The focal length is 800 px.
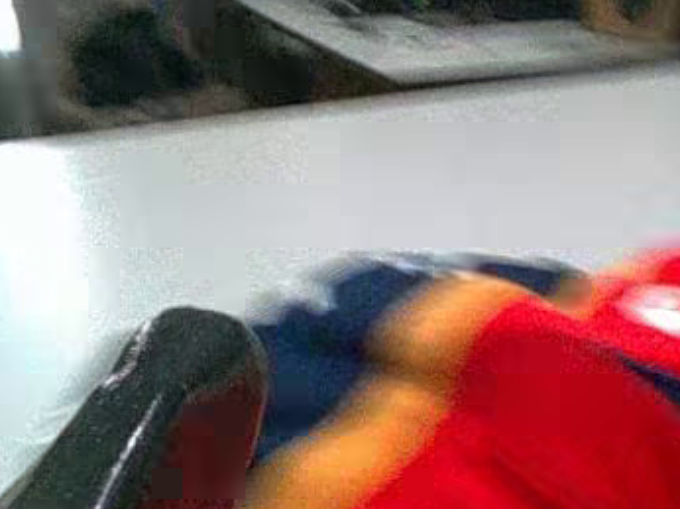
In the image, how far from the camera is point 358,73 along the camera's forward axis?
103.1cm

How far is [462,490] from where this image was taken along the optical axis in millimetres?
201

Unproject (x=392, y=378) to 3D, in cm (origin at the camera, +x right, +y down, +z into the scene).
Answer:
(1.5, 3.6, 22.9)

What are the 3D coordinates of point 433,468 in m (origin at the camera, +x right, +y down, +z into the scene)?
(0.025, 0.057, 0.206)

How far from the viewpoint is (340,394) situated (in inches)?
9.02

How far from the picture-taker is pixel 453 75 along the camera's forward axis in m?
0.921

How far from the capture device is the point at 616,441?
0.597 ft

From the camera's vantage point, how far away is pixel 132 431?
0.071 metres

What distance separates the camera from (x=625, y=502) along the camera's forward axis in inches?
6.99

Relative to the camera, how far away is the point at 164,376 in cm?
7.6

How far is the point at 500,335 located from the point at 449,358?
0.017m

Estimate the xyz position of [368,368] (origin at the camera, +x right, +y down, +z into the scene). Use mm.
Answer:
(9, 34, 234)

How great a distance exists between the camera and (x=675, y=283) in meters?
0.305
